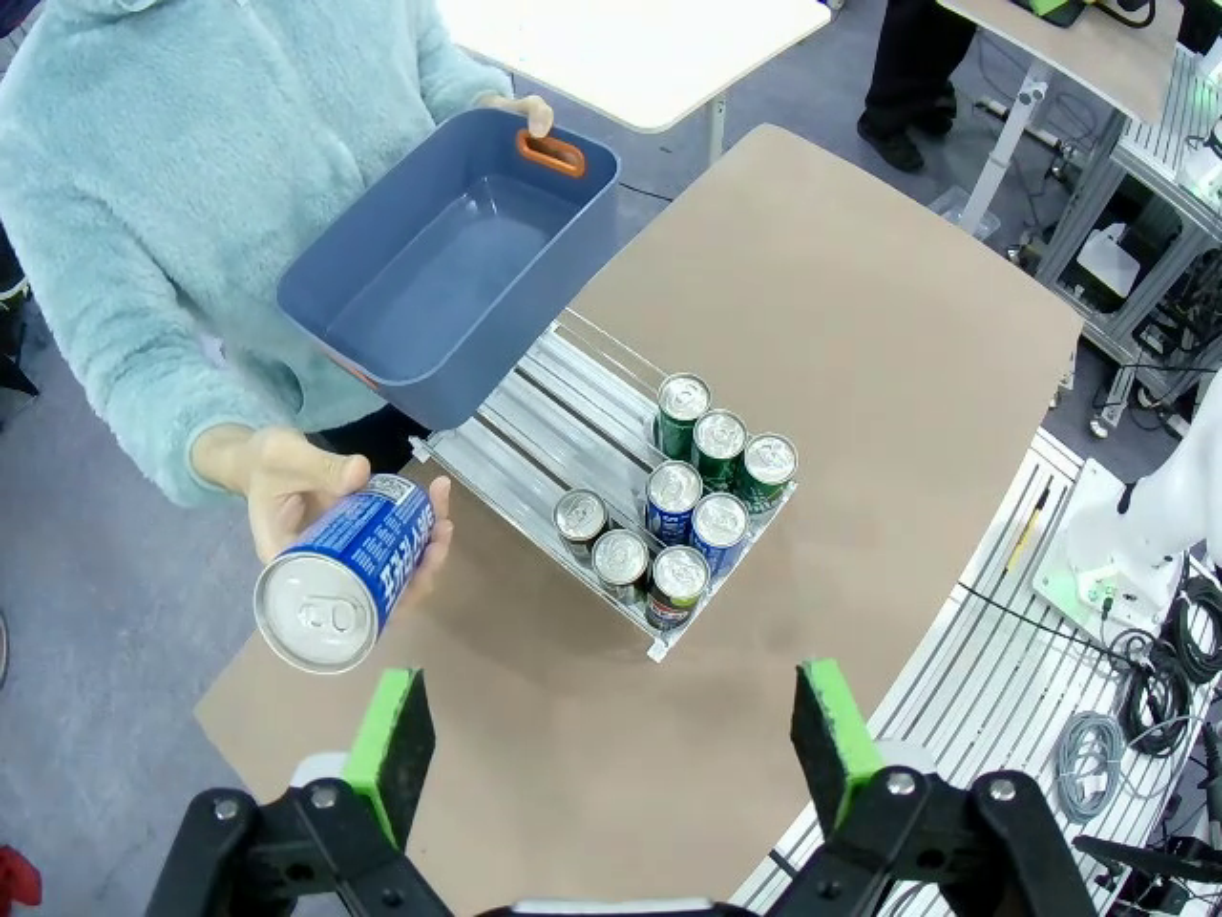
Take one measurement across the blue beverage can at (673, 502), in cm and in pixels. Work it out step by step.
Actual size ≈ 4.5 cm
Endpoints: (646, 495), (694, 508)
Size in pixels = sqrt((694 - 646)^2 + (508 - 495)^2) = 50 px
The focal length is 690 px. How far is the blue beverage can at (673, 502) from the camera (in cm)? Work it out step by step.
Distance = focal length * actual size / size in pixels = 690 * 4.5 / 50 = 62.1 cm
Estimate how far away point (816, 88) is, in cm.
235.2
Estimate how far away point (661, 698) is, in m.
0.689
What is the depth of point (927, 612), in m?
0.706
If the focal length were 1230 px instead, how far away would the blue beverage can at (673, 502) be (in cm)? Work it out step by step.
Distance = focal length * actual size / size in pixels = 1230 * 4.5 / 50 = 110.7 cm
